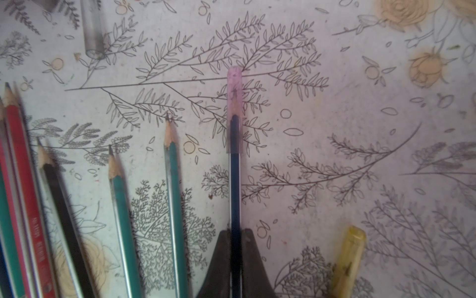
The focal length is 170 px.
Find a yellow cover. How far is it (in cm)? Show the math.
Position in the image: (347, 261)
Edges: (337, 260), (359, 267)
Size in pixels = sqrt((359 - 337)**2 + (267 - 260)**2) = 23 px
Physical size ~ 1.2 cm
Depth = focal length * physical size / size in pixels = 170 * 1.2 / 23 = 8.9 cm
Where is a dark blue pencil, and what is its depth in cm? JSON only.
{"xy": [234, 185], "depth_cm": 9.8}
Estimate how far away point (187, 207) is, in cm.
10.2
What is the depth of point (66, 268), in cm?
10.6
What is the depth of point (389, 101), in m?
0.098
